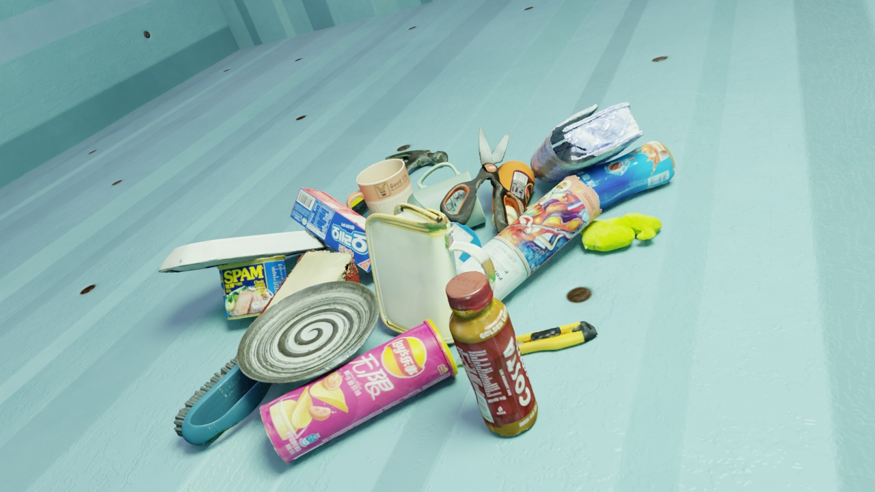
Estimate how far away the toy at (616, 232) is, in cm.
83.4
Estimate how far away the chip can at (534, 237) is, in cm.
81.5
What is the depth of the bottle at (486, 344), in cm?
59.9
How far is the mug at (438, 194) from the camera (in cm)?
98.3
